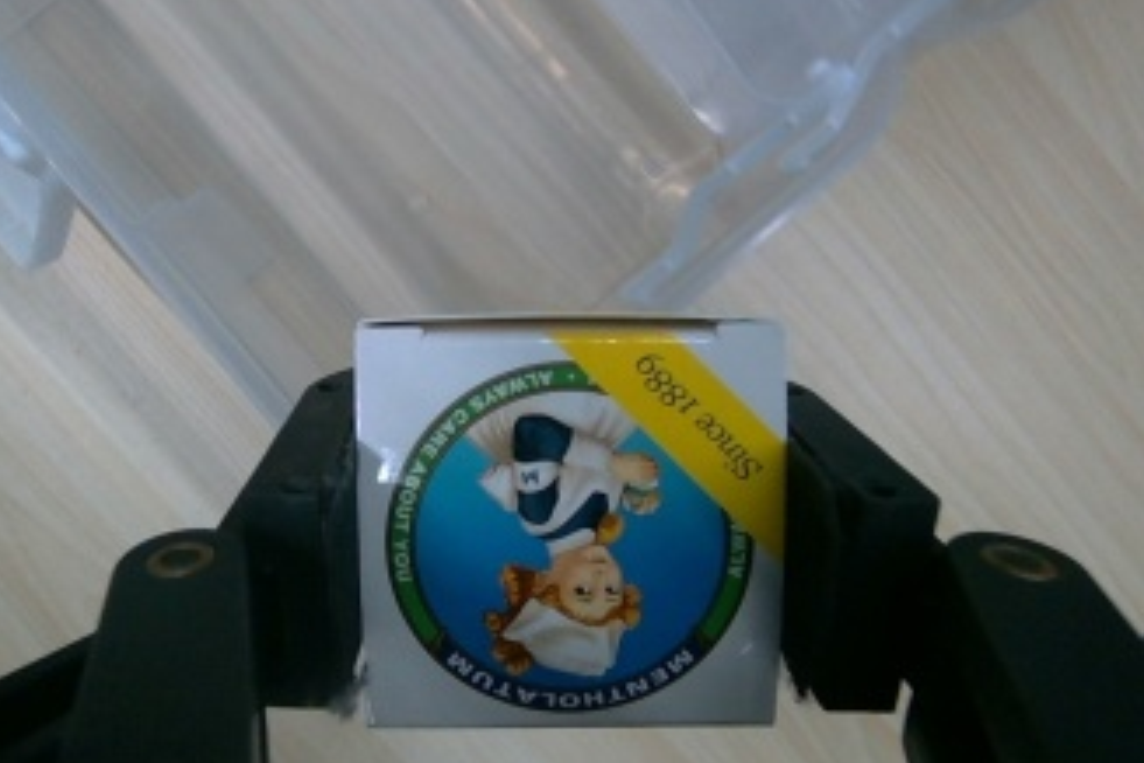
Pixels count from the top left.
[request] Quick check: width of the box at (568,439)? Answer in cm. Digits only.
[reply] 4.6
